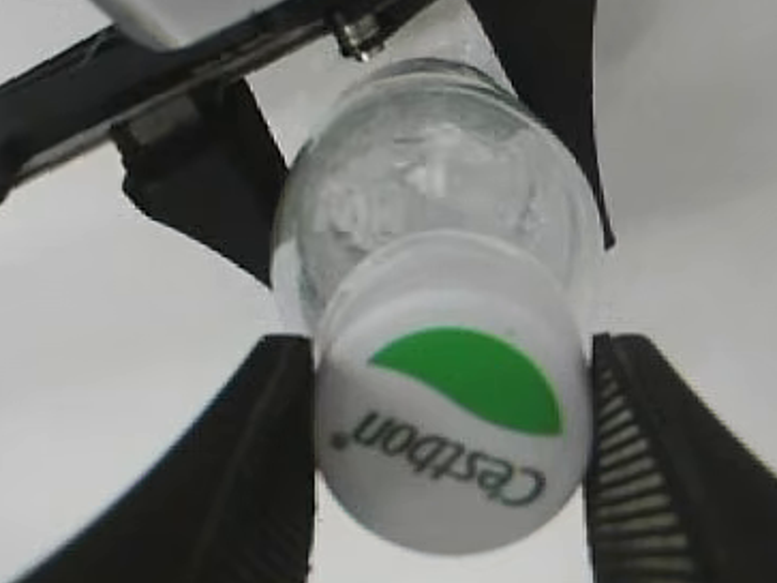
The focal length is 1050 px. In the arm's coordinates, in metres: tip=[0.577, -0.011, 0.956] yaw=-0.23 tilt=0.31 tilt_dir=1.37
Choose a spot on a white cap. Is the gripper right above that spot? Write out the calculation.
White cap: at (448, 436)
Where the gripper would land: (455, 413)
Offset right in the picture: about -0.001 m
Offset up in the picture: about -0.001 m
Picture right, in the arm's axes = (cos(yaw), sin(yaw)) = (cos(-0.23), sin(-0.23)) = (0.974, -0.228)
Picture up, in the arm's axes = (-sin(yaw), cos(yaw)) = (0.228, 0.974)
Move = offset right * picture right + offset up * picture up = -0.001 * (0.974, -0.228) + (-0.001) * (0.228, 0.974) = (-0.001, -0.001) m
Target = tip + move = (0.577, -0.011) + (-0.001, -0.001) = (0.576, -0.012) m
Length of the move = sqrt((-0.001)^2 + (-0.001)^2) = 0.001 m
Lined up (within 0.02 m)? 0.001 < 0.02, so yes
